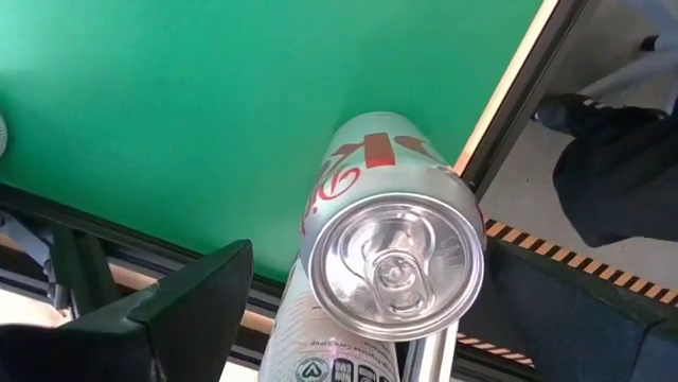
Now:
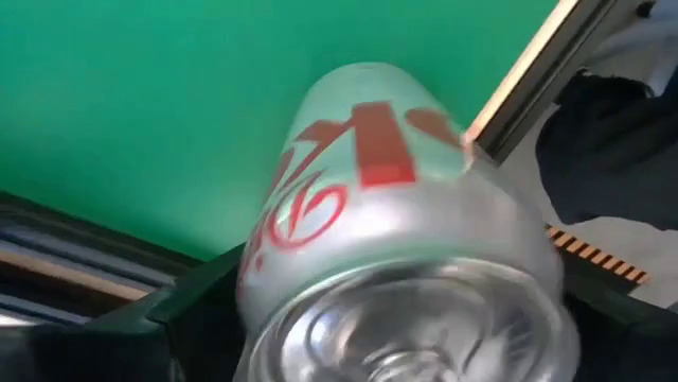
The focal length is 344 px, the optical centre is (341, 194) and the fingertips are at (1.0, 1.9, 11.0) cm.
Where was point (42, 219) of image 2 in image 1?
[146, 243]
